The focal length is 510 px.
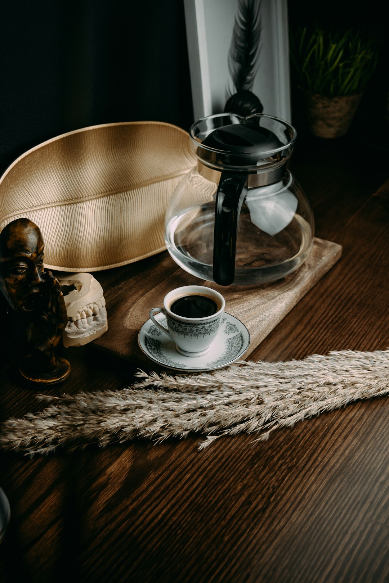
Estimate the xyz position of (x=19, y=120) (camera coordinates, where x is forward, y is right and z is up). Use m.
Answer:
(0.70, -0.24, 0.23)

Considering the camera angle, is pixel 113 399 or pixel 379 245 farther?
pixel 379 245

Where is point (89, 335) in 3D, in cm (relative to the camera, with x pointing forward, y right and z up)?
(67, -14, -6)

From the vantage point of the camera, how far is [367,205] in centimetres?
105

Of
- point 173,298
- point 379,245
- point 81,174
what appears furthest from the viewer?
point 379,245

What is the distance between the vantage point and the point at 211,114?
958 millimetres

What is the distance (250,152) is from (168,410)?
353 mm

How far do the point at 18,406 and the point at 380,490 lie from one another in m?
0.41

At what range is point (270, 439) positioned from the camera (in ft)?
1.89

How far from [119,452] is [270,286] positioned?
0.36 meters

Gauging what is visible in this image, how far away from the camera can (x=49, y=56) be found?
2.33 feet

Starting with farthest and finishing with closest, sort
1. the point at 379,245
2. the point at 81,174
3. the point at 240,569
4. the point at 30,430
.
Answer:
the point at 379,245
the point at 81,174
the point at 30,430
the point at 240,569

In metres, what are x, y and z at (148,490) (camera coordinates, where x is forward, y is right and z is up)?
(0.52, -0.05, -0.20)

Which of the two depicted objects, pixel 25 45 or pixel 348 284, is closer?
pixel 25 45

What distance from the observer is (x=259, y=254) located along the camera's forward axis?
811 mm

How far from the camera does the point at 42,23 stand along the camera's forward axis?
687 millimetres

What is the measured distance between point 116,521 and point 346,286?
52 centimetres

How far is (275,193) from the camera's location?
0.80 metres

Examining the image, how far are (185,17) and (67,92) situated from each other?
0.99 ft

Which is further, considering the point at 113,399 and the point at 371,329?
the point at 371,329

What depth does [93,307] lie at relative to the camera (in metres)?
0.67

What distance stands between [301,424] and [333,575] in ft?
0.57

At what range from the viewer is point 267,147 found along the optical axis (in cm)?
69
